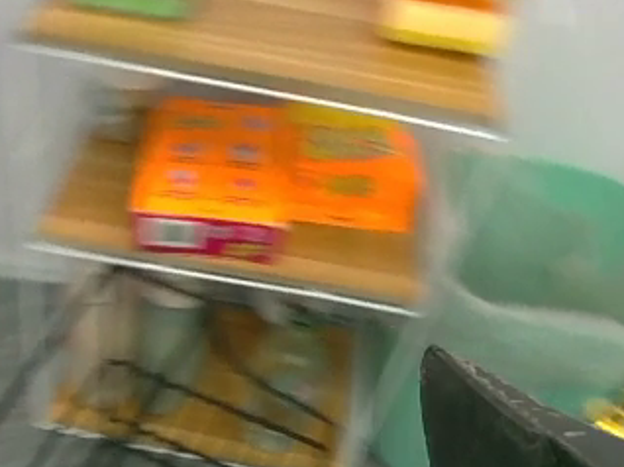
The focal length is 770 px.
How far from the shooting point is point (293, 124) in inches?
24.95

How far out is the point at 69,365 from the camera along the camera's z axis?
27.09 inches

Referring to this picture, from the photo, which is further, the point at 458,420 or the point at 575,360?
the point at 575,360

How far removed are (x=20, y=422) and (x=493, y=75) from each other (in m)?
0.521

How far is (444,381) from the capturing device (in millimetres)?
137

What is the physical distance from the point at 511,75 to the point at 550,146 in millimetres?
99

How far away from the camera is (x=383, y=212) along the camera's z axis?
627 mm

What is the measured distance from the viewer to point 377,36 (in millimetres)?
508

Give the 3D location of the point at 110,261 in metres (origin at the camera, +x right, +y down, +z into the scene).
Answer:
(-0.149, 0.021, 0.556)

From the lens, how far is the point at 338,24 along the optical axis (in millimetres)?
512

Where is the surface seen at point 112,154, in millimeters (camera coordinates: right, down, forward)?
(-166, -66, 630)

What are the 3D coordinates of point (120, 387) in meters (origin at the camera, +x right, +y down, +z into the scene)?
(-0.179, 0.144, 0.697)

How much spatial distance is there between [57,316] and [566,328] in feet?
1.398

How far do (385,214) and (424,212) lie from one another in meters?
0.032

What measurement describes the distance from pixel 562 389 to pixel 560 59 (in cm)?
30.9

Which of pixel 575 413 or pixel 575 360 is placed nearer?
pixel 575 360

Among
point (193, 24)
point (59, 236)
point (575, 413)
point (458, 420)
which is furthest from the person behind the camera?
point (575, 413)

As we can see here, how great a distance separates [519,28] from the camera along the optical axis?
28.60 inches

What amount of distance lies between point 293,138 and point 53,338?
29.3 centimetres

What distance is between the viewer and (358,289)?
0.570 meters

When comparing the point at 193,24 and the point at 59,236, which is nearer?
the point at 193,24

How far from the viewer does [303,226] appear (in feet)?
1.993

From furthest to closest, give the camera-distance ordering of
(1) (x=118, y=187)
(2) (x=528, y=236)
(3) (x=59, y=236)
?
(2) (x=528, y=236) → (1) (x=118, y=187) → (3) (x=59, y=236)
